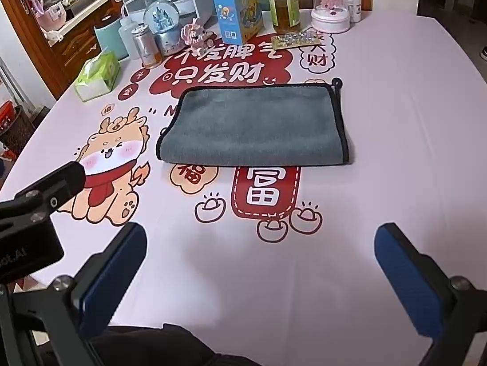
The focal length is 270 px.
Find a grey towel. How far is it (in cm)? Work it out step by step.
Location: (287, 125)
Edges: (161, 132), (342, 121)
Apparent size = sqrt((342 - 161)**2 + (132 - 121)**2) = 181 px
True size ~ 30.2 cm
Depth = focal length * true size / apparent size = 270 * 30.2 / 181 = 45.0 cm
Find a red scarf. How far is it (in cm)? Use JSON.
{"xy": [100, 183], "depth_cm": 42.6}
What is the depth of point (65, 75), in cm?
129.3
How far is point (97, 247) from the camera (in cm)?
34.3
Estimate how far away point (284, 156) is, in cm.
38.4
